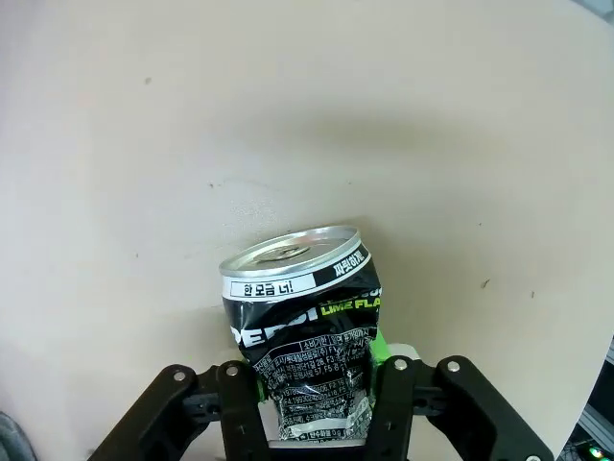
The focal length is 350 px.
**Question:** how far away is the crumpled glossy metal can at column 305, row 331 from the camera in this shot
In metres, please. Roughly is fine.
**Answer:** 0.11 metres.

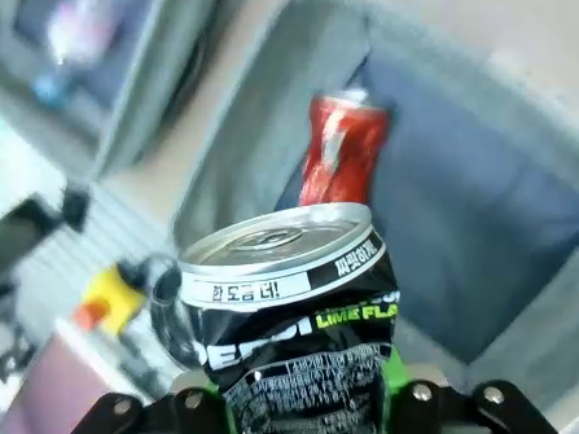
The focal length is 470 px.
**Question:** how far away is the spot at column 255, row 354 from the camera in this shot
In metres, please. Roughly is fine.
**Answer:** 0.11 metres.

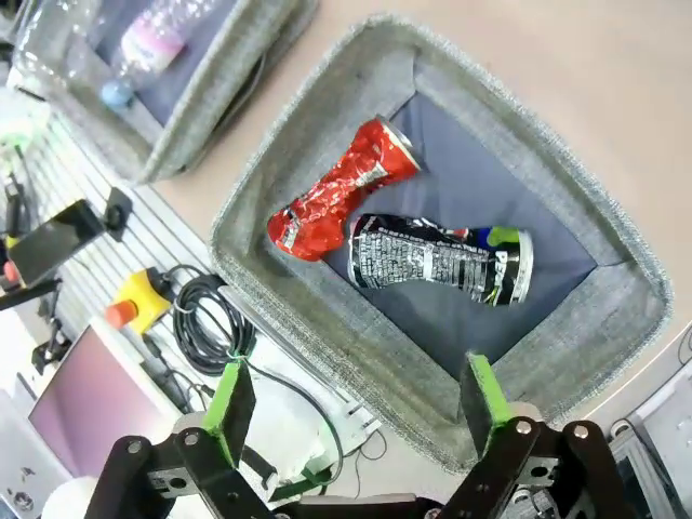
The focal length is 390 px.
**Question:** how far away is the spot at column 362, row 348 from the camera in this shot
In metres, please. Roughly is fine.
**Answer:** 0.33 metres.

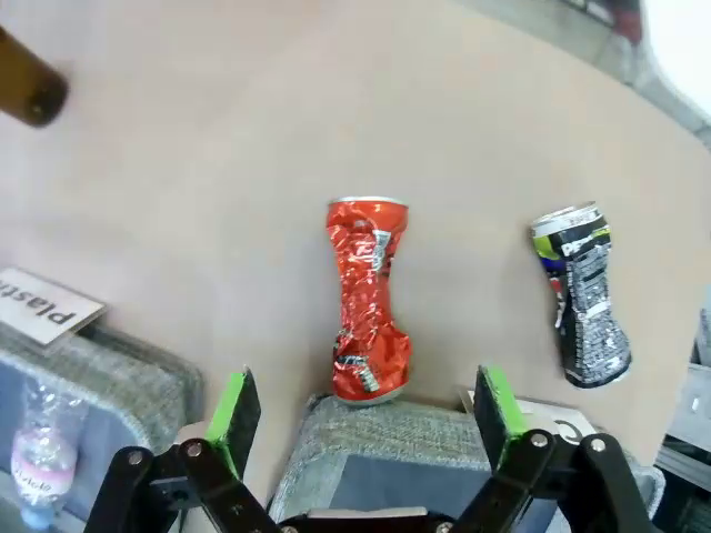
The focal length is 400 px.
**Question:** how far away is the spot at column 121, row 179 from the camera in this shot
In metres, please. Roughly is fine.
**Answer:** 0.27 metres.

